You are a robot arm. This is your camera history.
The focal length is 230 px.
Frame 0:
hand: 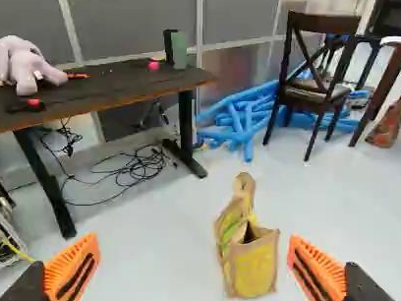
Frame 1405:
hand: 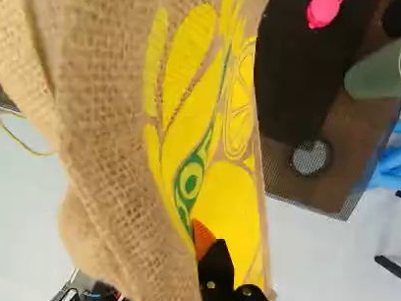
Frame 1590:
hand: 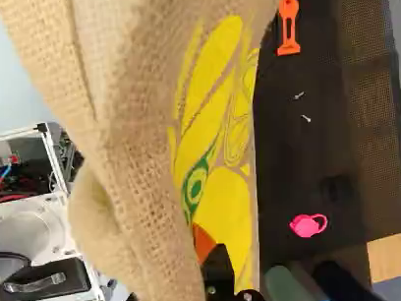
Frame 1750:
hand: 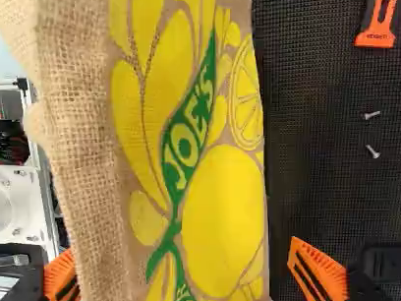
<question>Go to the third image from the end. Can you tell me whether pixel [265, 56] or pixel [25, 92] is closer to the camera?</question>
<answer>pixel [25, 92]</answer>
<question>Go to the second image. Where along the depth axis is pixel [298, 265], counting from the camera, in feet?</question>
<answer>approximately 3.7 feet</answer>
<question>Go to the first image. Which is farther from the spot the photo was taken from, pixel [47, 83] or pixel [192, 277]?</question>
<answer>pixel [47, 83]</answer>
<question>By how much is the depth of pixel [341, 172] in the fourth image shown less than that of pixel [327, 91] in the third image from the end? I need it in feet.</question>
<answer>0.5 feet</answer>
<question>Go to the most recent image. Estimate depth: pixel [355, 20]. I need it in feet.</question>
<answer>approximately 1.2 feet</answer>
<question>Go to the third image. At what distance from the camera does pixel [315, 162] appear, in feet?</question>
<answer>approximately 1.8 feet</answer>
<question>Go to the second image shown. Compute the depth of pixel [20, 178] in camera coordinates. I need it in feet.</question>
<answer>approximately 4.1 feet</answer>
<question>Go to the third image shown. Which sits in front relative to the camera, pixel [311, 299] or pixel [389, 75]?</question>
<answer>pixel [311, 299]</answer>
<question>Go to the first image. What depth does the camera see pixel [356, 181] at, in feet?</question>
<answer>approximately 5.3 feet</answer>
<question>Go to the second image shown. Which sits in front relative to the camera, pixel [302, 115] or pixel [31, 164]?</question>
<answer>pixel [302, 115]</answer>
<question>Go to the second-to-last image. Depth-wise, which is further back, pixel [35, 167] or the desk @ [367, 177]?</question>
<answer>pixel [35, 167]</answer>
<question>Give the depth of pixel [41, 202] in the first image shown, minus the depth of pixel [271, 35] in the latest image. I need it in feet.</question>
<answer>3.3 feet</answer>
